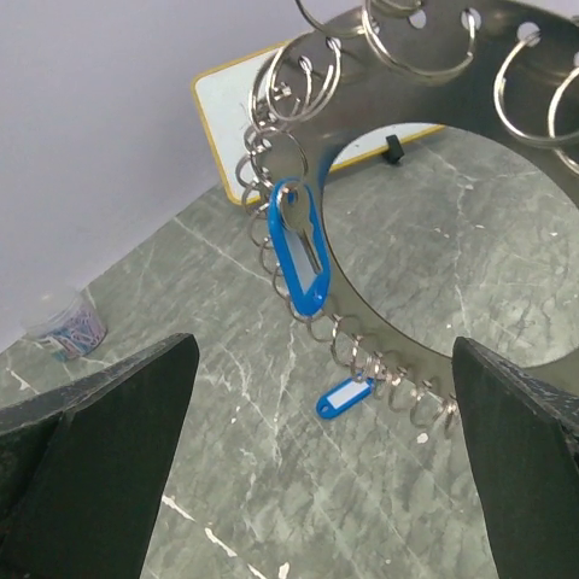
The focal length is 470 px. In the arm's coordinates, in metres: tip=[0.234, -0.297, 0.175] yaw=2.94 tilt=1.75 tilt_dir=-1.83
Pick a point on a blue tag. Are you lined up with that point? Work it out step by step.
Blue tag: pixel (306, 280)
Where the gripper would land if it went straight down: (437, 559)
Offset right in the image: about -0.007 m
Offset up in the image: about 0.016 m
Image right, in the arm's axes = (cos(yaw), sin(yaw)) = (cos(2.94), sin(2.94)) = (-0.980, 0.200)
Image up, in the arm's axes = (-sin(yaw), cos(yaw)) = (-0.200, -0.980)
Move = offset right * image right + offset up * image up = -0.007 * (-0.980, 0.200) + 0.016 * (-0.200, -0.980) = (0.004, -0.017) m
New position = tip + move = (0.234, -0.297) + (0.004, -0.017) = (0.238, -0.314) m
Distance to move = sqrt(0.004^2 + (-0.017)^2) = 0.017 m
Lined up (within 0.02 m)? 0.017 < 0.02, so yes
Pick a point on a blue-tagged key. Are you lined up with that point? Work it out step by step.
Blue-tagged key: pixel (349, 392)
Where the gripper would land if it went straight down: (437, 559)
Offset right in the image: about -0.047 m
Offset up in the image: about 0.117 m
Image right, in the arm's axes = (cos(yaw), sin(yaw)) = (cos(2.94), sin(2.94)) = (-0.980, 0.200)
Image up, in the arm's axes = (-sin(yaw), cos(yaw)) = (-0.200, -0.980)
Move = offset right * image right + offset up * image up = -0.047 * (-0.980, 0.200) + 0.117 * (-0.200, -0.980) = (0.023, -0.124) m
New position = tip + move = (0.234, -0.297) + (0.023, -0.124) = (0.257, -0.421) m
Distance to move = sqrt(0.023^2 + (-0.124)^2) = 0.126 m
Lined up (within 0.02 m)? 0.126 >= 0.02, so no
